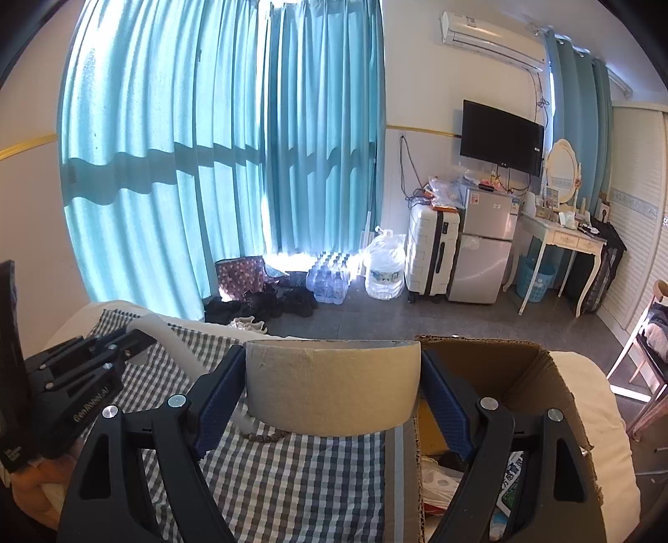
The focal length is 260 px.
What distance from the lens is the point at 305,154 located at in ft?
6.04

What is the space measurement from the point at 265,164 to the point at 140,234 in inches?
49.96

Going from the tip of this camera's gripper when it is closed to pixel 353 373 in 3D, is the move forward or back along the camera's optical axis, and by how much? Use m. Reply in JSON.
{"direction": "back", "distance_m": 0.053}

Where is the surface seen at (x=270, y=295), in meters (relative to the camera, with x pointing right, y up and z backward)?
(-0.383, -0.093, -1.537)

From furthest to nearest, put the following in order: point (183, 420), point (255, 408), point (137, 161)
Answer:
point (137, 161)
point (255, 408)
point (183, 420)

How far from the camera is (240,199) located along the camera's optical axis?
167.7cm

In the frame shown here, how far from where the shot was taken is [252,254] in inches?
78.24

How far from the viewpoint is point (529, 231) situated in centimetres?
148.9

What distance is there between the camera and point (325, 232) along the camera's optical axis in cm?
211.8

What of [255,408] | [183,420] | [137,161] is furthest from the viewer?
[137,161]

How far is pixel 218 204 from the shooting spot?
1.48m

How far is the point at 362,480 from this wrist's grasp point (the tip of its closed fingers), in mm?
278

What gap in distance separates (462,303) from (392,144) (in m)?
1.25

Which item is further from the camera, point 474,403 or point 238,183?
point 238,183

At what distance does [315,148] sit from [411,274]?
118.9cm

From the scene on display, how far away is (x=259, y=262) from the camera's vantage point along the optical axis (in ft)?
5.92

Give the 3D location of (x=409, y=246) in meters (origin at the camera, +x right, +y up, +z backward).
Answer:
(0.520, 0.236, -1.710)

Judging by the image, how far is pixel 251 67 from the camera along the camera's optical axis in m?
1.34

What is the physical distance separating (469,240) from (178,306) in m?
1.72

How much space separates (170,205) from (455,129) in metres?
1.86

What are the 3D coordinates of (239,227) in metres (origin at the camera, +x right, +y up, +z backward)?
(-0.675, 0.383, -1.751)

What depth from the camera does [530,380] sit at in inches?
11.31

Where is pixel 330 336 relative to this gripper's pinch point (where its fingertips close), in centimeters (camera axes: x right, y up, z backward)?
(-1.8, -27.8, -129.7)

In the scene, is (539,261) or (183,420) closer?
(183,420)

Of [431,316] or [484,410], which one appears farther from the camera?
[431,316]

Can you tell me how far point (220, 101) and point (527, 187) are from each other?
2.28 metres

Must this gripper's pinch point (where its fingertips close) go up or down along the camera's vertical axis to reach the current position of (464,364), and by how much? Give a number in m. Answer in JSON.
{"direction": "down", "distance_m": 0.080}
